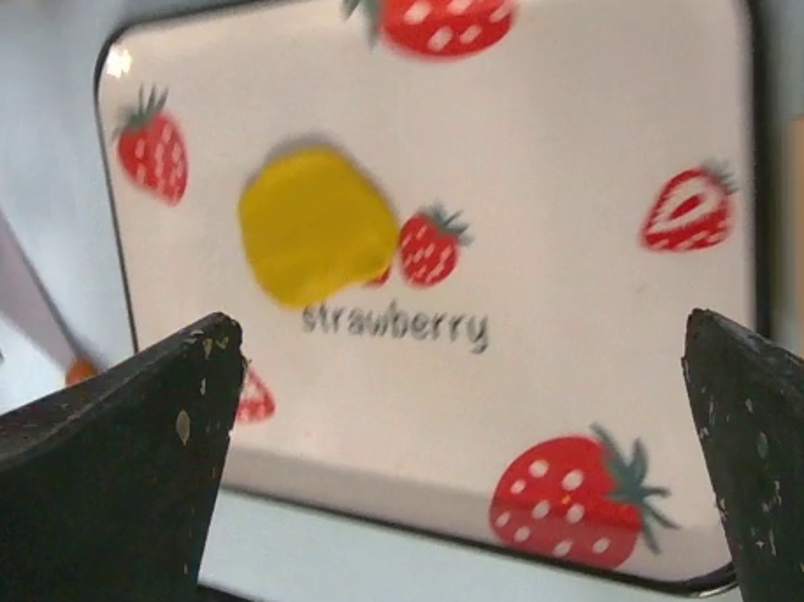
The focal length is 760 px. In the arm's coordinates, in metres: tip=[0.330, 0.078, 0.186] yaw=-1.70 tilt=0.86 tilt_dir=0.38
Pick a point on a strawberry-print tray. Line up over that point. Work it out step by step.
Strawberry-print tray: at (527, 81)
Where the gripper would land: (676, 221)
Gap right in the picture ≈ -0.063 m
Gap up in the picture ≈ 0.054 m
Picture right, in the arm's axes = (cos(yaw), sin(yaw)) = (cos(-1.70), sin(-1.70)) = (-0.129, -0.992)
Picture up, in the arm's axes = (-sin(yaw), cos(yaw)) = (0.992, -0.129)
Move = gap right × picture right + gap up × picture up = -0.063 × (-0.129, -0.992) + 0.054 × (0.992, -0.129) = (0.062, 0.056) m
Target = tip + move = (0.330, 0.078) + (0.062, 0.056) = (0.392, 0.134) m
Length of the move = √(0.062² + 0.056²) = 0.084 m
Lined up before the move (within 0.02 m)? 0.084 ≥ 0.02, so no
